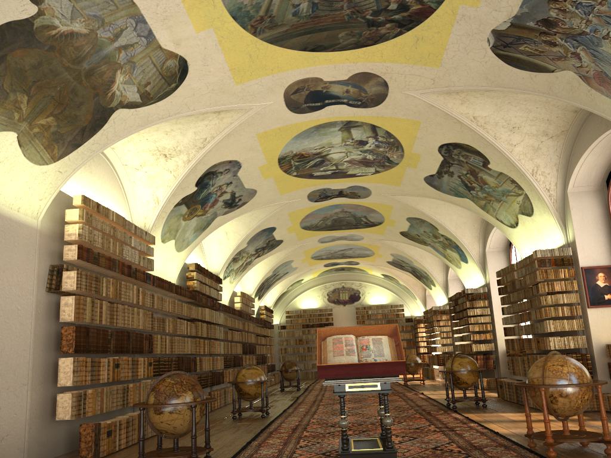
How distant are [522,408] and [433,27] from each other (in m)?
9.38

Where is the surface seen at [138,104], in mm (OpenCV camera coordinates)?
(-3175, -2570, 10070)

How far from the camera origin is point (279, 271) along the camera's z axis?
30.8m

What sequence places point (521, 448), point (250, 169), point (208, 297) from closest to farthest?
point (521, 448)
point (250, 169)
point (208, 297)

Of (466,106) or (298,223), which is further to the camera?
(298,223)

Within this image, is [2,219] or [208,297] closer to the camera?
[2,219]

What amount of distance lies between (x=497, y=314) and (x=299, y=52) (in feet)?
46.2

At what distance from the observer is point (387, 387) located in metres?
7.60

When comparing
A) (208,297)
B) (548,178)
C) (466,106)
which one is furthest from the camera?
(208,297)

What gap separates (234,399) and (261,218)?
26.6 ft

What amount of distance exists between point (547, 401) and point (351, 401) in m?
10.7

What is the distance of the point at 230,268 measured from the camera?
22832mm

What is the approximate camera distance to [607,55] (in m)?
8.49

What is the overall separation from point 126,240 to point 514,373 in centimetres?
1147

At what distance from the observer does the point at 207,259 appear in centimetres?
2162

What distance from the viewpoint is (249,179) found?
16.3 meters

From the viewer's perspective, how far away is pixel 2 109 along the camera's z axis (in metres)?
7.73

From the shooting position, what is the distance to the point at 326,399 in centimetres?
1869

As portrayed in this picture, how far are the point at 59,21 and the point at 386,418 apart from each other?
7.27m

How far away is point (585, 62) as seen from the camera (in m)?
8.94

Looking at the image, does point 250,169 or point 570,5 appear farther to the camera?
point 250,169

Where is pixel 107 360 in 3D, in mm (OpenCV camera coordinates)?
(-3967, 2419, 10579)

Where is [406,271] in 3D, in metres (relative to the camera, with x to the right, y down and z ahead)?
(6.20, 1.98, 32.64)
